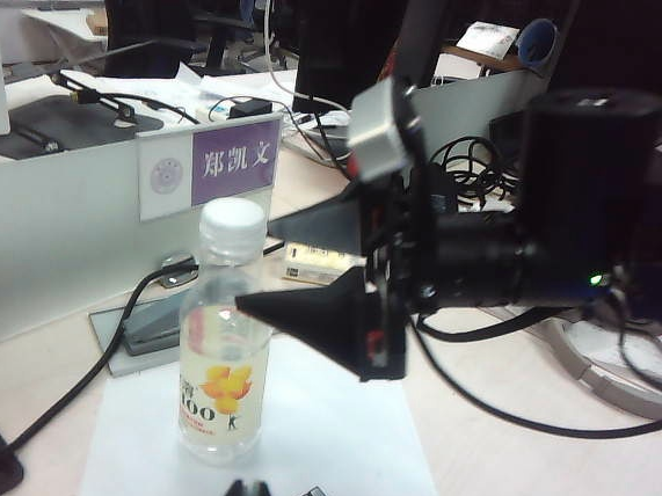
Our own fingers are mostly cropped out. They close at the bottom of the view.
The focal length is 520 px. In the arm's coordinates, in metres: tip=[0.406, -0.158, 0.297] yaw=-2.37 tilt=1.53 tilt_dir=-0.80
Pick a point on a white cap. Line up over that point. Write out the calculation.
White cap: pixel (233, 224)
Going straight down, the gripper lands: below the picture
Error right in the picture ≈ -0.028 m
Error up in the picture ≈ 0.218 m
Picture right, in the arm's axes = (cos(yaw), sin(yaw)) = (cos(-2.37), sin(-2.37)) = (-0.717, -0.697)
Picture up, in the arm's axes = (-sin(yaw), cos(yaw)) = (0.697, -0.717)
Move = error right × picture right + error up × picture up = -0.028 × (-0.717, -0.697) + 0.218 × (0.697, -0.717) = (0.172, -0.137) m
Target = tip + move = (0.406, -0.158) + (0.172, -0.137) = (0.578, -0.295) m
Length of the move = √(0.172² + (-0.137)²) = 0.220 m
Lined up before moving (within 0.02 m)? 0.220 ≥ 0.02, so no
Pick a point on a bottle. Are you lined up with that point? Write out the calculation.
Bottle: pixel (224, 337)
Going straight down, the gripper lands: below the picture
Error right in the picture ≈ -0.033 m
Error up in the picture ≈ 0.209 m
Picture right, in the arm's axes = (cos(yaw), sin(yaw)) = (cos(-2.37), sin(-2.37)) = (-0.717, -0.697)
Picture up, in the arm's axes = (-sin(yaw), cos(yaw)) = (0.697, -0.717)
Move = error right × picture right + error up × picture up = -0.033 × (-0.717, -0.697) + 0.209 × (0.697, -0.717) = (0.169, -0.127) m
Target = tip + move = (0.406, -0.158) + (0.169, -0.127) = (0.575, -0.285) m
Length of the move = √(0.169² + (-0.127)²) = 0.211 m
Lined up (within 0.02 m)? 0.211 ≥ 0.02, so no
